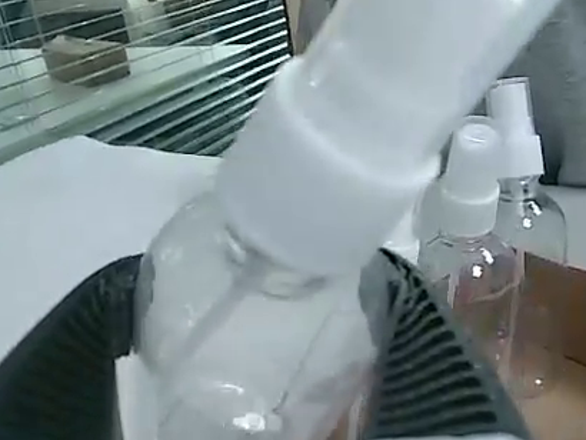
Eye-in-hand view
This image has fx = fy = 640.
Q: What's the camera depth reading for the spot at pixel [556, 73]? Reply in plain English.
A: I'd say 0.452 metres.
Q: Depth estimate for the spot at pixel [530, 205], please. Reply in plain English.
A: Looks like 0.280 metres.
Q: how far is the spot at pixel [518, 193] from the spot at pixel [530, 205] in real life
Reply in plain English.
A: About 0.008 metres, straight-line.
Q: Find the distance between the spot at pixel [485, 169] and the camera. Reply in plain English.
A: 0.229 metres or so.
